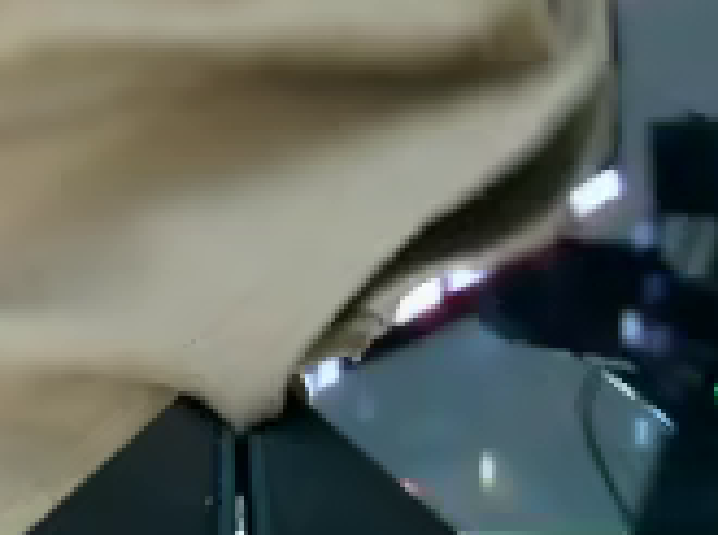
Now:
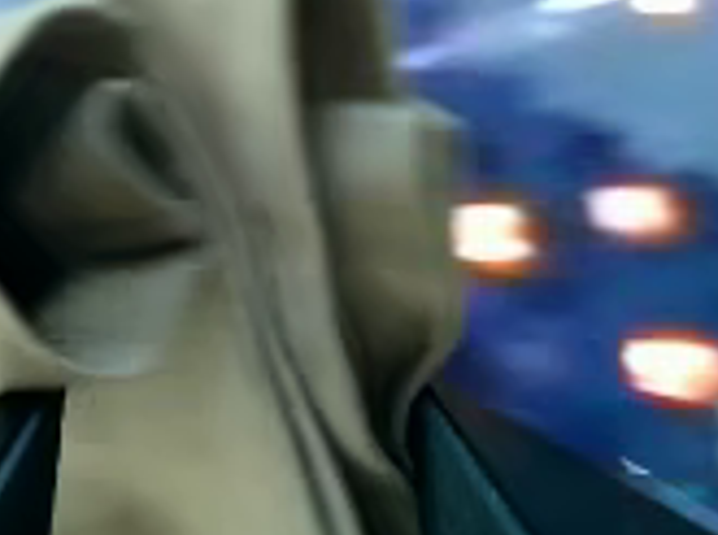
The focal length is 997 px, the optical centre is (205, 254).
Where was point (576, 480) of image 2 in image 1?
on the gripper
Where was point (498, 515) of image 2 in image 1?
on the gripper
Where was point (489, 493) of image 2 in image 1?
on the gripper
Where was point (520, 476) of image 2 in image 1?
on the gripper
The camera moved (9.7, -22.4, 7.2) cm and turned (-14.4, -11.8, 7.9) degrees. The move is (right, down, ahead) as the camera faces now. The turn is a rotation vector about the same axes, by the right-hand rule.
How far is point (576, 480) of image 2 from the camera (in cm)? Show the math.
Same point in image 1: it moves with the camera, so can't triangulate
Depth by eye: about 12.4 cm
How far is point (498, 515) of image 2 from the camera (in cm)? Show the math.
Same point in image 1: it moves with the camera, so can't triangulate
Depth by eye: about 12.6 cm
